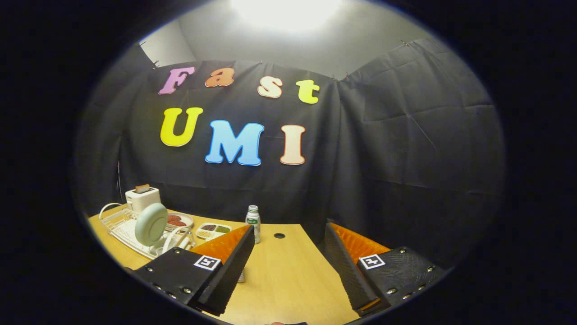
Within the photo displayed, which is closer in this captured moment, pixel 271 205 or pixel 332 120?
pixel 271 205

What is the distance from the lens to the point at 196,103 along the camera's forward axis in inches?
29.92

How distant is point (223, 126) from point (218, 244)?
0.907 metres

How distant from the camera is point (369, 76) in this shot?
744mm

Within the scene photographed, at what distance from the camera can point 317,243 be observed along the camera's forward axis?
3.198ft

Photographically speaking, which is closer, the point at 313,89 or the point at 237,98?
the point at 237,98

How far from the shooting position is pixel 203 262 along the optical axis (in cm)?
6.0

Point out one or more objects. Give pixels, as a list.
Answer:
- white dish rack [122, 225]

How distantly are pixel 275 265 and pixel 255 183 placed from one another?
23.20 inches

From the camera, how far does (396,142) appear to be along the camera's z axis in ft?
1.962

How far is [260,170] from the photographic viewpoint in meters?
0.906

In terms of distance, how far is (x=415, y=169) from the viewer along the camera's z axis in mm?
481

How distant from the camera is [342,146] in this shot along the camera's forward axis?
3.181ft

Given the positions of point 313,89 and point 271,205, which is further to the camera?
point 313,89

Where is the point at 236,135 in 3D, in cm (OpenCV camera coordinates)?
(-35.4, -23.9, 86.0)

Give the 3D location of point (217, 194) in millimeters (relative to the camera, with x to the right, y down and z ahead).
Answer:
(-459, 184, 806)

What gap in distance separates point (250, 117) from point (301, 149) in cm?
42.6

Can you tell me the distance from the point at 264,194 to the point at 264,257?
503 millimetres
